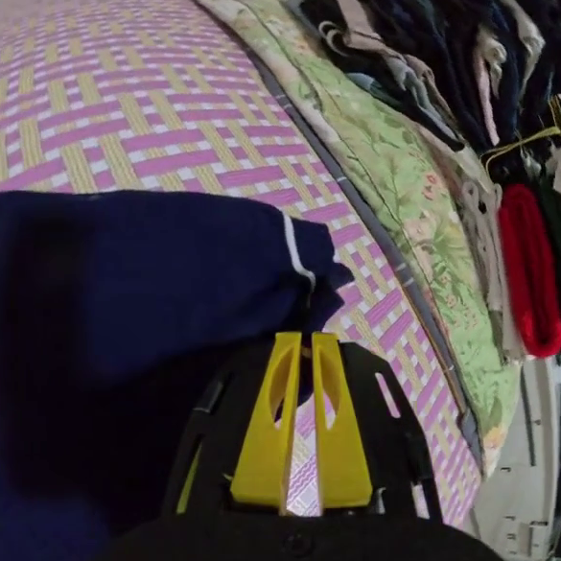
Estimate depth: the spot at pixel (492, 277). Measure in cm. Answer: About 33.0 cm.
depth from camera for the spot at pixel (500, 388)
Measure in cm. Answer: About 32.0 cm.
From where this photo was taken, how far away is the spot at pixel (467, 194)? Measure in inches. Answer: About 14.6 in.
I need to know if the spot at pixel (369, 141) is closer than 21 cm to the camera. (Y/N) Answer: N.
